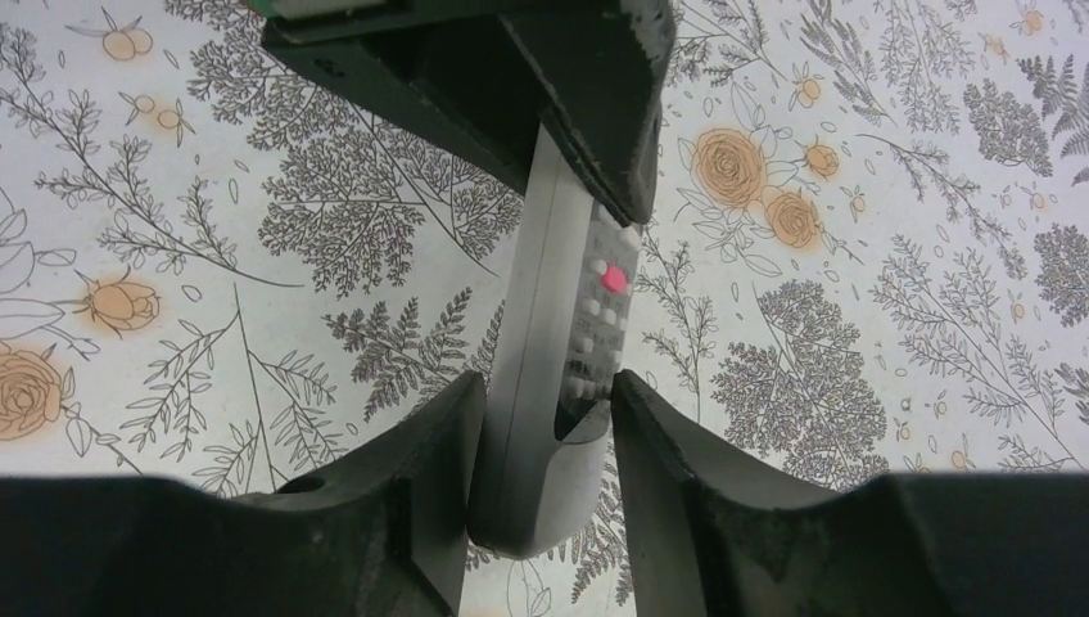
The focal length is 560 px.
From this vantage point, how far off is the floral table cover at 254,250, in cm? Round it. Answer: 20 cm
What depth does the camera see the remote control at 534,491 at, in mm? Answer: 115 mm
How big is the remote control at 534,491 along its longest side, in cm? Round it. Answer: 8 cm
